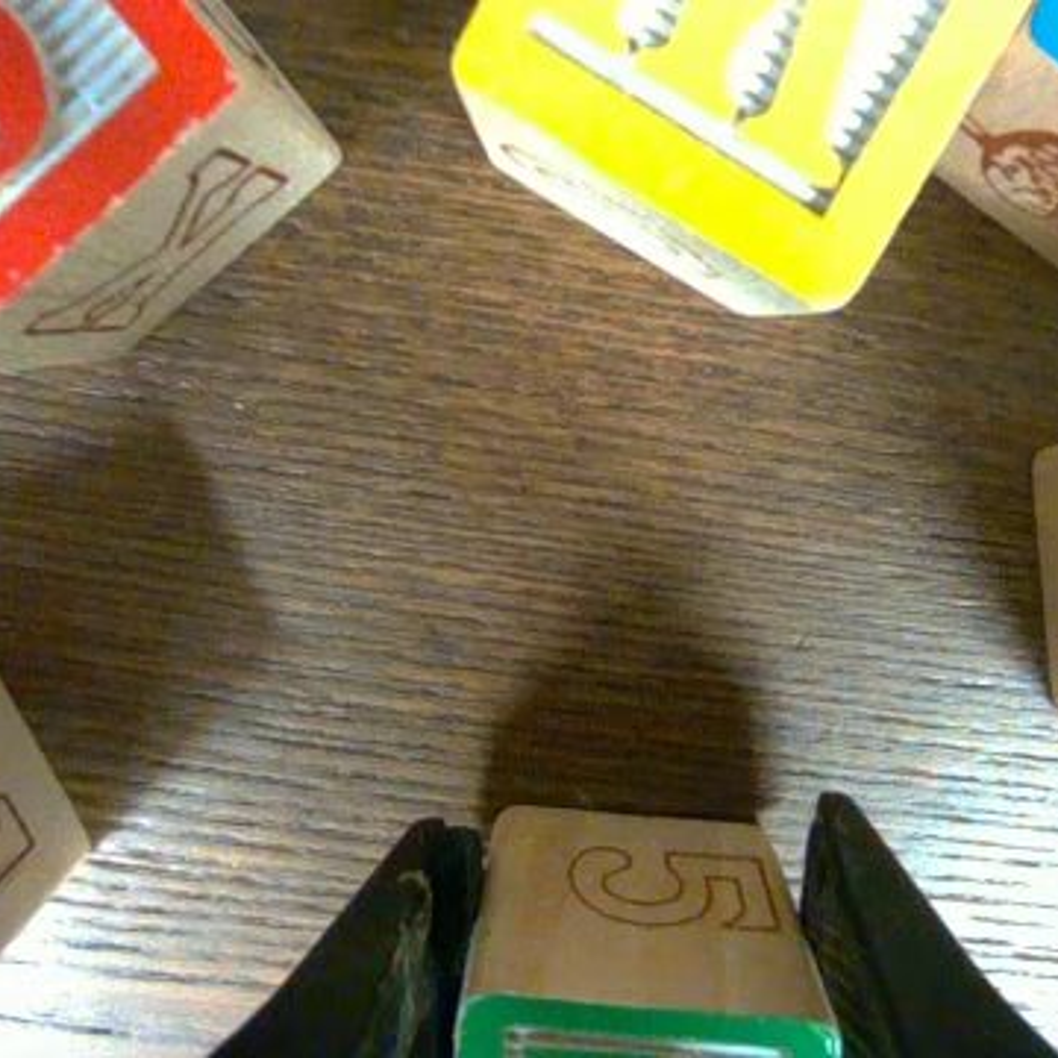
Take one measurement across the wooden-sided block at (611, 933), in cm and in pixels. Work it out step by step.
Actual size ≈ 2.9 cm
Opposite edges: (474, 933), (800, 933)
Apparent size = 800 - 474 = 326 px
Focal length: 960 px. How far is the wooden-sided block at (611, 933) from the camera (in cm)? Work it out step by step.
Distance = focal length × actual size / apparent size = 960 × 2.9 / 326 = 8.5 cm
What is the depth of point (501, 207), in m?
0.090
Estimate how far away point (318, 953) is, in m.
0.069
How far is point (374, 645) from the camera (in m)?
0.099
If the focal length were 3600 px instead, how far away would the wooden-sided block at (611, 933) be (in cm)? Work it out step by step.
Distance = focal length × actual size / apparent size = 3600 × 2.9 / 326 = 32.0 cm
